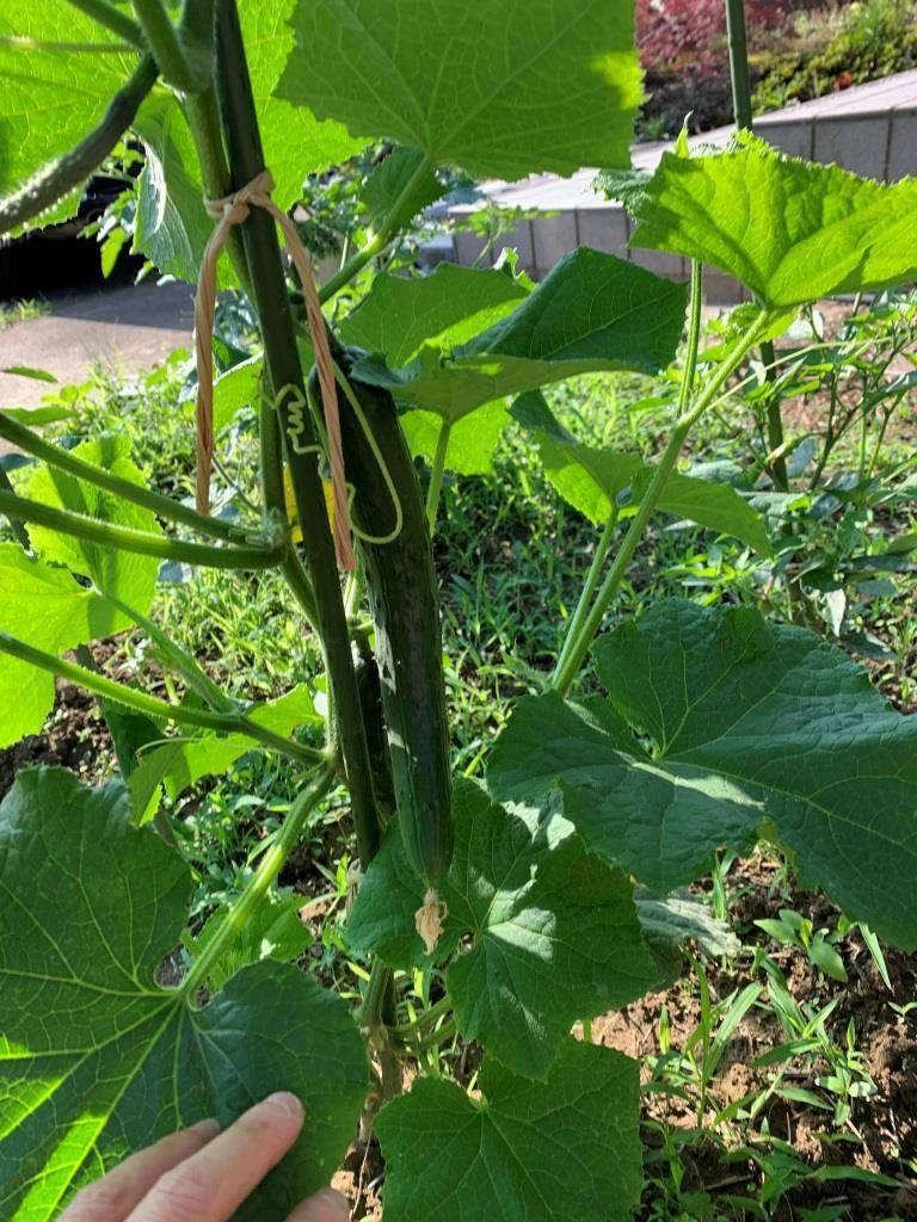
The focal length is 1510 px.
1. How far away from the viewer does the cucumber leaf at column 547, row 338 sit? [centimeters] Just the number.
62.2
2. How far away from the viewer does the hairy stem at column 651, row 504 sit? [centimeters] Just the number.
65.7
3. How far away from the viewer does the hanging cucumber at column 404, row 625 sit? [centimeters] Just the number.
59.9
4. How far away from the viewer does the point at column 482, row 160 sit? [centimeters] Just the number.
59.4
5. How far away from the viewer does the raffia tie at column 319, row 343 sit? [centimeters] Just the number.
52.6
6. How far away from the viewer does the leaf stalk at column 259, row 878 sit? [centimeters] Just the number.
63.3
